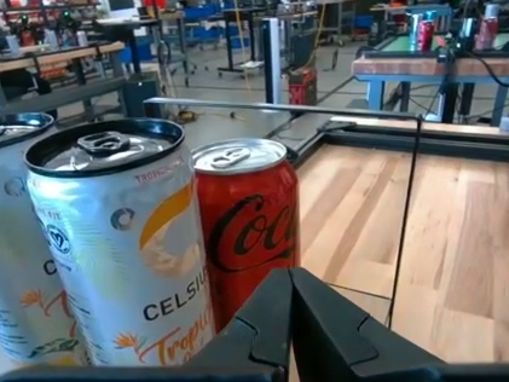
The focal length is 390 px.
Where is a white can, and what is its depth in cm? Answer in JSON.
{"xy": [111, 171], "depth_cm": 11.7}
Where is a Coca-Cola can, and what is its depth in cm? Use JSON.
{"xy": [246, 174], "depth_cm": 19.2}
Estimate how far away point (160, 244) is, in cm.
13.3
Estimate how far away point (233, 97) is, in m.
4.78
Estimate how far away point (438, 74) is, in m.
1.50
